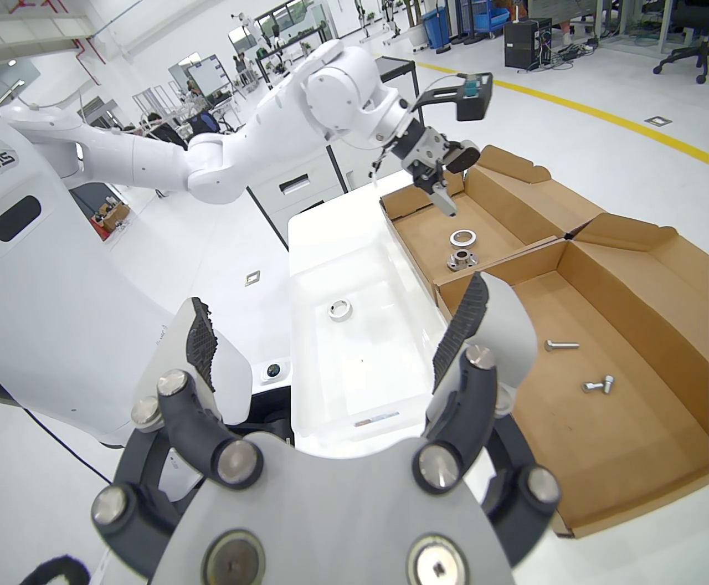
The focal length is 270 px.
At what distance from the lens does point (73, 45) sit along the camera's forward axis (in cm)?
455.6

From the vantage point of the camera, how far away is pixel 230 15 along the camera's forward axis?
4.590 metres

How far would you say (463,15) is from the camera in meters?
3.815

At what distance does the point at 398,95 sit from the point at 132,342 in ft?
1.688

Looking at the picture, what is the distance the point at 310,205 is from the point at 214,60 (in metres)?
5.668

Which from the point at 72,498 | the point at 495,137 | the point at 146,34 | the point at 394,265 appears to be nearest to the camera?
the point at 394,265

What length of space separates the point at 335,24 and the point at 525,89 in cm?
455.6

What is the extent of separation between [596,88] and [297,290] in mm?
3226

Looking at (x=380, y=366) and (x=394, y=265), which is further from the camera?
(x=394, y=265)

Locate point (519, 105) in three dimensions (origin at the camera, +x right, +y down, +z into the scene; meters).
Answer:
(1.658, -1.645, 2.337)

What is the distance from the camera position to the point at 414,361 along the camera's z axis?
1.387ft

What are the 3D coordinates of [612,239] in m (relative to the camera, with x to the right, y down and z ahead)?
(0.434, -0.069, 0.394)

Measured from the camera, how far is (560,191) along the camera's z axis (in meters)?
0.630

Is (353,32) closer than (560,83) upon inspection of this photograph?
No

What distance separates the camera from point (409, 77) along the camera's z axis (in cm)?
87.7

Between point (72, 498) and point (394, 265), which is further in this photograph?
point (72, 498)

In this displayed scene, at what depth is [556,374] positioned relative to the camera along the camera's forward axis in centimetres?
33.6

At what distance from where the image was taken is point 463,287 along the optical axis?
43.1 centimetres

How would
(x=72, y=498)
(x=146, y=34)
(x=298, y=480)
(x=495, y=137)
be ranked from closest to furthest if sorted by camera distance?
(x=298, y=480)
(x=72, y=498)
(x=495, y=137)
(x=146, y=34)

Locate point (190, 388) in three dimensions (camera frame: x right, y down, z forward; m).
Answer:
(-0.043, 0.030, 0.075)

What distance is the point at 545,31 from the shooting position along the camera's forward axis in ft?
8.352

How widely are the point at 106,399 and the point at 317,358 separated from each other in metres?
0.308

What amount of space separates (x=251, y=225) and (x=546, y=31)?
380.2 centimetres
